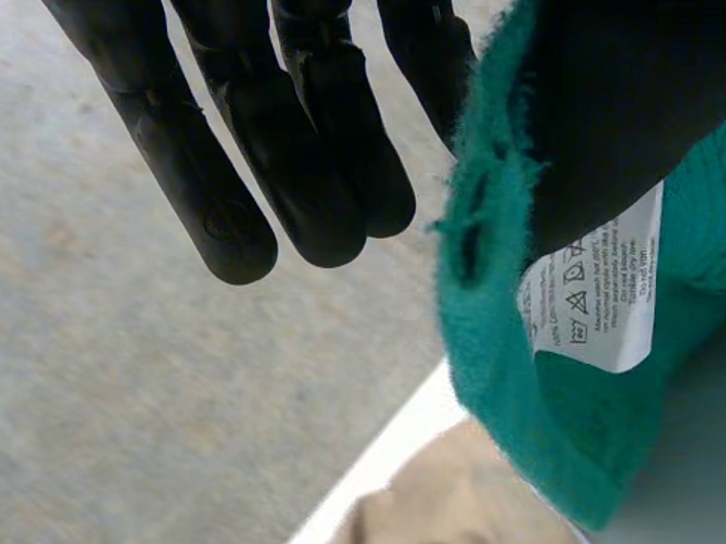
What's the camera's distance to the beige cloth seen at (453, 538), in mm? 316 millimeters
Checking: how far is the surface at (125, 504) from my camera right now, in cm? 63.3 centimeters
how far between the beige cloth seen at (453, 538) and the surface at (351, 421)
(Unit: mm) 376 millimeters
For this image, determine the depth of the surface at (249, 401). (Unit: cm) 66.5 centimeters
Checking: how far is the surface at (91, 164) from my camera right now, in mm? 648 millimeters
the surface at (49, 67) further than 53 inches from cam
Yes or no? no
